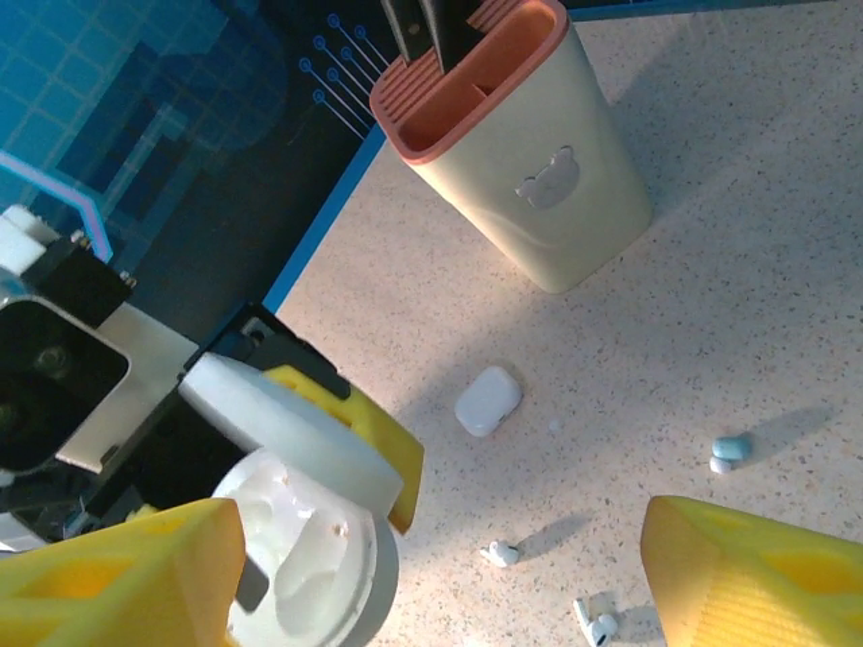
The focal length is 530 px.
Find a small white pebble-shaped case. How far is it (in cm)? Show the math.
Pixel: (487, 401)
Endpoints: (463, 427), (511, 376)
Size in pixels = sqrt((511 - 463)**2 + (427 - 376)**2) = 70 px
Actual size ~ 6.0 cm
Depth = focal length * actual size / size in pixels = 530 * 6.0 / 70 = 45.4 cm
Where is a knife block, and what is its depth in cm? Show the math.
Pixel: (527, 174)
Endpoints: (446, 199), (601, 96)
Size in pixels = sqrt((601 - 446)**2 + (199 - 96)**2) = 186 px
Actual size ~ 12.1 cm
Depth = focal length * actual size / size in pixels = 530 * 12.1 / 186 = 34.5 cm
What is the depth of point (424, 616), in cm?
42.4
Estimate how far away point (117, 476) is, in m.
0.158
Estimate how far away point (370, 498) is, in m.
0.110
